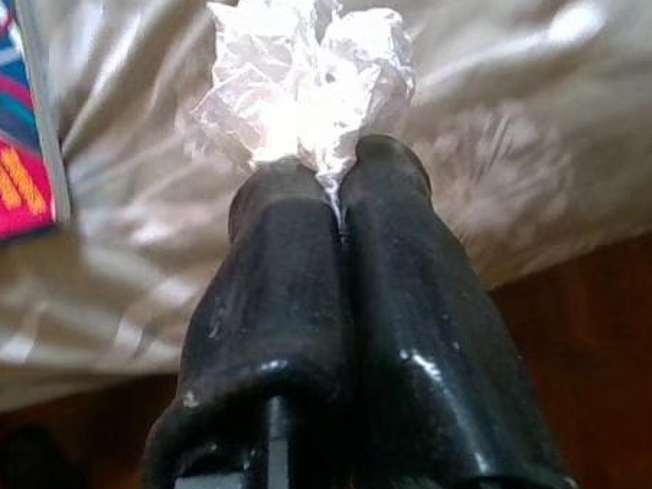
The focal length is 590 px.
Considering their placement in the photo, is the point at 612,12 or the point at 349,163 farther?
the point at 612,12

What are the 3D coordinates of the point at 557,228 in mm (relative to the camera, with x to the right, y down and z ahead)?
(122, -8, 304)

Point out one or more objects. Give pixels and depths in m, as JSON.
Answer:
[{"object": "crumpled white paper wad", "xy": [300, 78], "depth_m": 0.097}]

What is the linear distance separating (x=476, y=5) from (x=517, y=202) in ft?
0.316

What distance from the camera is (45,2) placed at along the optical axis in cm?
25.1

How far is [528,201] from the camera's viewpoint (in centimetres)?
28.7

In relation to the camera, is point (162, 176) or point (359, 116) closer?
point (359, 116)

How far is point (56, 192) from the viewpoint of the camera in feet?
0.794

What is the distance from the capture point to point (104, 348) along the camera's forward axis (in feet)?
0.913

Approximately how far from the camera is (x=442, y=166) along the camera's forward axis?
10.70 inches

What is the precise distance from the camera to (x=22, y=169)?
0.790 ft

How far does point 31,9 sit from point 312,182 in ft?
0.768

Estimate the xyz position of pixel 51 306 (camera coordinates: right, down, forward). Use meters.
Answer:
(-0.131, 0.029, 0.271)

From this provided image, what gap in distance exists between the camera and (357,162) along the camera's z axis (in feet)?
0.282

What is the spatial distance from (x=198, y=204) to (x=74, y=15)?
102 mm

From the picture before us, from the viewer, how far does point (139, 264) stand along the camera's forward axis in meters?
0.272

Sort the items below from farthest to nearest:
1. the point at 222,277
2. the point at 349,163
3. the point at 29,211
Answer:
the point at 29,211, the point at 349,163, the point at 222,277
